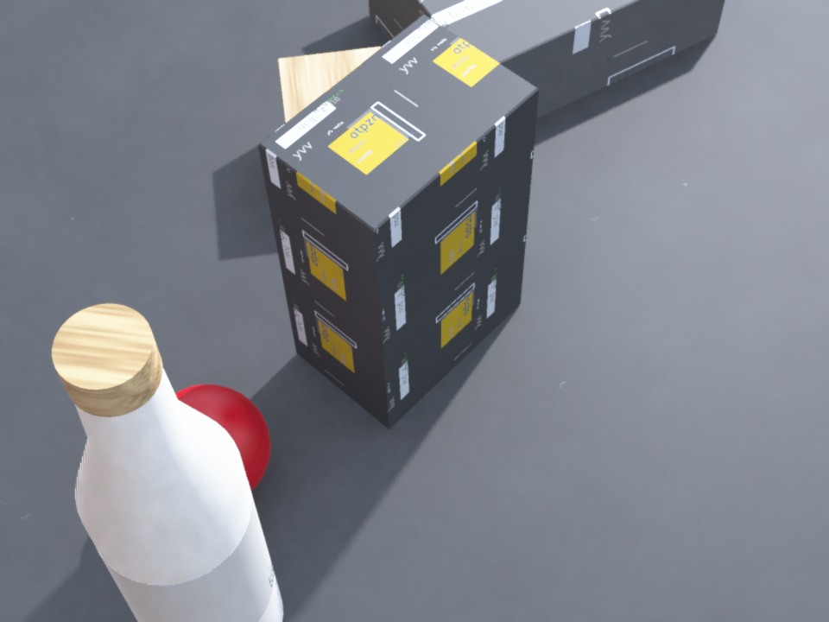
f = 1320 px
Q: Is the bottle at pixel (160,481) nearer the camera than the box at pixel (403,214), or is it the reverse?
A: The bottle at pixel (160,481) and the box at pixel (403,214) differ in depth, and the closer of them is the bottle.
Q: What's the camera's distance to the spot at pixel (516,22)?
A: The spot at pixel (516,22) appears at a camera distance of 69.8 centimetres.
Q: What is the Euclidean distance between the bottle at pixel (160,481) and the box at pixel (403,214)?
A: The bottle at pixel (160,481) and the box at pixel (403,214) sit about 14.5 centimetres from each other.
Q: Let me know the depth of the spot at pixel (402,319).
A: The distance between the lens and the spot at pixel (402,319) is 56.9 centimetres.
